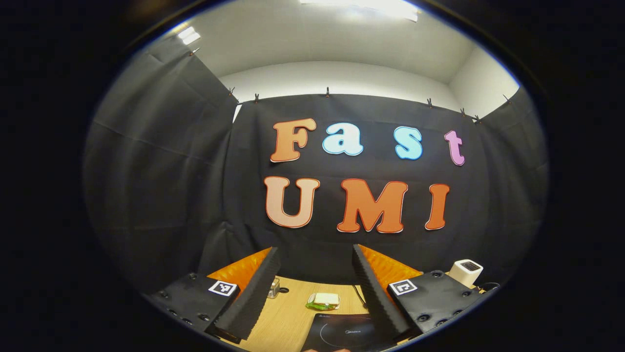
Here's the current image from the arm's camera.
pixel (368,154) observed depth: 725 mm
pixel (427,129) observed depth: 678 mm
pixel (340,191) observed depth: 723 mm
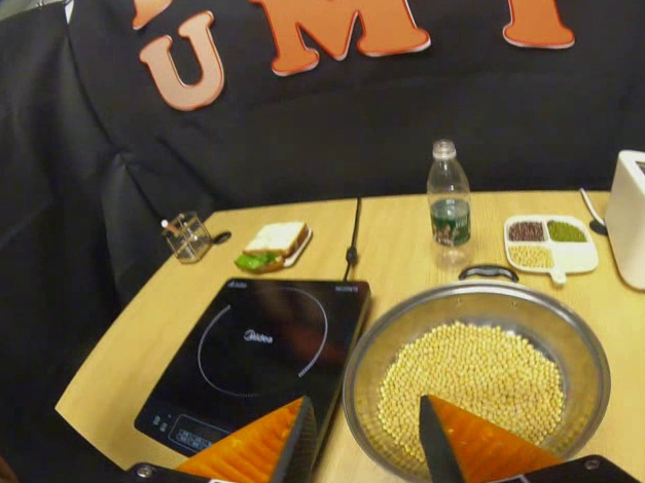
pixel (299,340) observed depth: 385 mm
pixel (470,97) observed depth: 602 mm
pixel (219,416) observed depth: 317 mm
